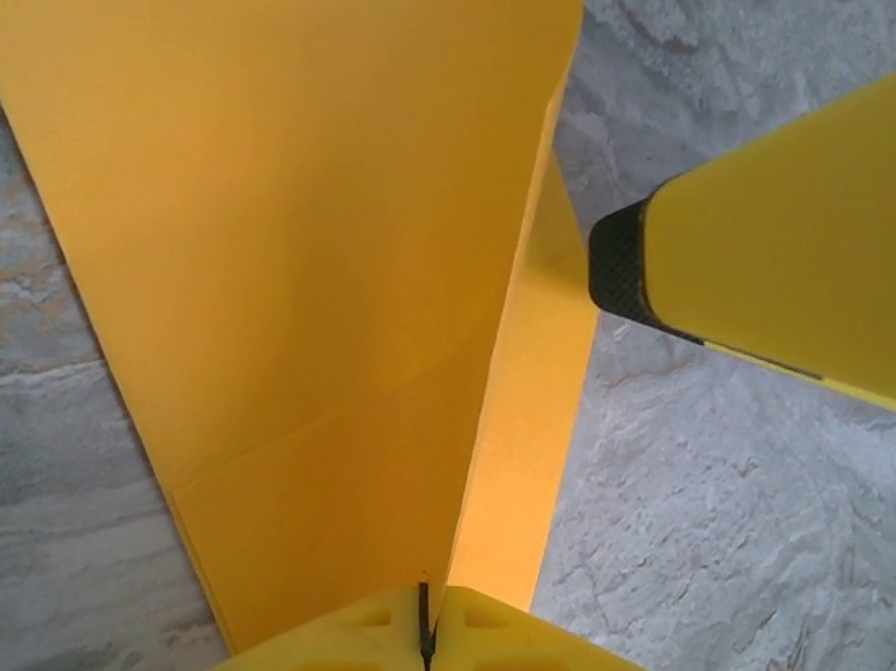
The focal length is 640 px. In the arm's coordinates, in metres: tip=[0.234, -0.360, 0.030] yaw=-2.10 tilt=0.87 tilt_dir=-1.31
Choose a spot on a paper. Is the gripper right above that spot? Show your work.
Paper: at (329, 289)
Spot straight below the gripper: (369, 608)
Offset right in the picture ≈ -0.011 m
Offset up in the picture ≈ 0.050 m
Picture right, in the arm's axes = (cos(yaw), sin(yaw)) = (cos(-2.10), sin(-2.10)) = (-0.505, -0.863)
Picture up, in the arm's axes = (-sin(yaw), cos(yaw)) = (0.863, -0.505)
Move = offset right * picture right + offset up * picture up = -0.011 * (-0.505, -0.863) + 0.050 * (0.863, -0.505) = (0.049, -0.016) m
Target = tip + move = (0.234, -0.360) + (0.049, -0.016) = (0.283, -0.376) m
Distance to move = sqrt(0.049^2 + (-0.016)^2) = 0.052 m
Lined up (within 0.02 m)? 0.052 >= 0.02, so no
